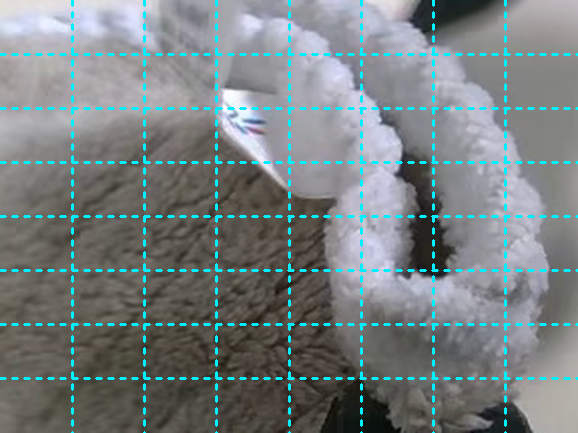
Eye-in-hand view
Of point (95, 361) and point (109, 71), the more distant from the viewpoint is point (109, 71).
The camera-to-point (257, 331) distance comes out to 10.3cm.
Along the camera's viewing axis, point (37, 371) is 10.2cm out.
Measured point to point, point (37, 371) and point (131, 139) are 3.6cm apart.
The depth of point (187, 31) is 10.9cm.
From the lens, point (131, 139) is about 11.7cm away.
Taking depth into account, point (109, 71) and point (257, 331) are 5.0cm apart.
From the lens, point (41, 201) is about 11.1cm away.
